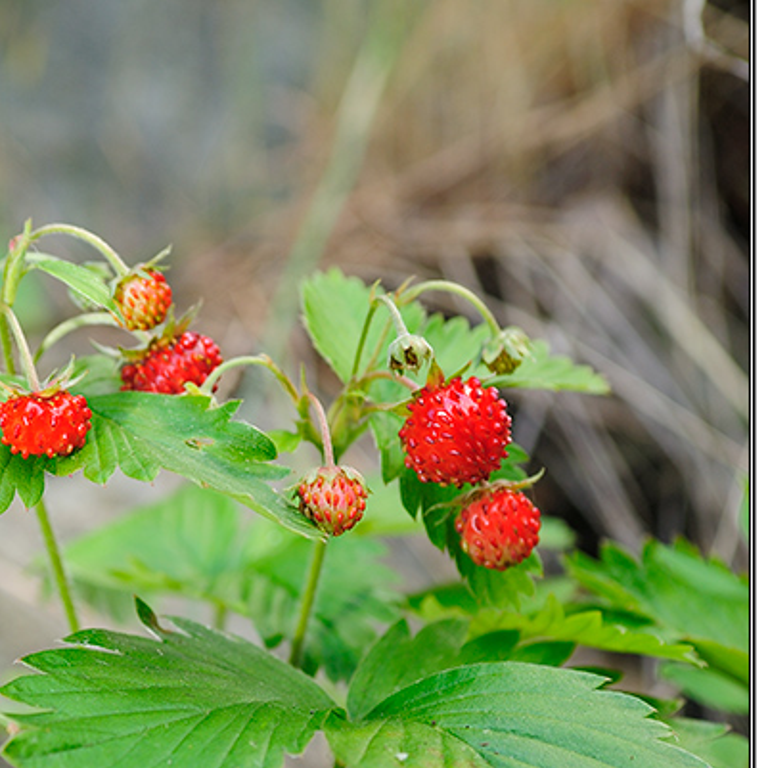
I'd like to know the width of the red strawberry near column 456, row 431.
0.013 m
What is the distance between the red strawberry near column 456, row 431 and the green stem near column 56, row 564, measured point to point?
0.054 m
